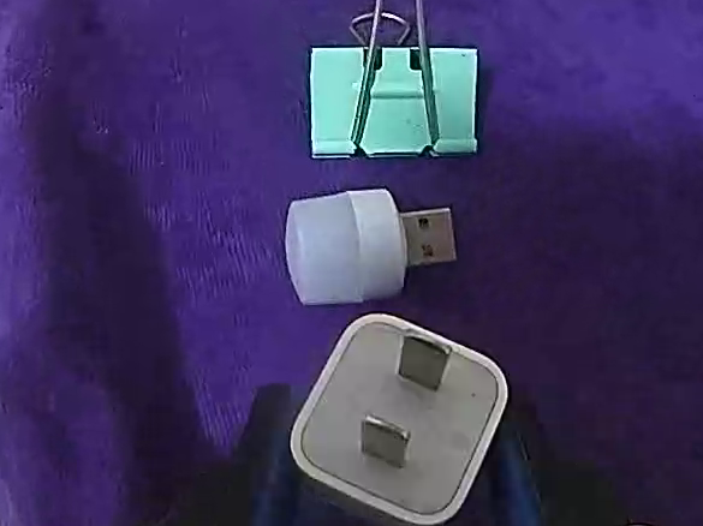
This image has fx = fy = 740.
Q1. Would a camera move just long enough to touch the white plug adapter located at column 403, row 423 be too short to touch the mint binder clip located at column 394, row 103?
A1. yes

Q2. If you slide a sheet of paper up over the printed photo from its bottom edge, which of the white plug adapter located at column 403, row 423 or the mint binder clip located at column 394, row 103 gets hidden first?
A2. the white plug adapter

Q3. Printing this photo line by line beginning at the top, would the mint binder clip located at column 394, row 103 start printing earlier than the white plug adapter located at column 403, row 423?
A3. yes

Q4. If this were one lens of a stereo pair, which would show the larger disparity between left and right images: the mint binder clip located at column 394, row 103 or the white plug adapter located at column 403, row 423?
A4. the white plug adapter

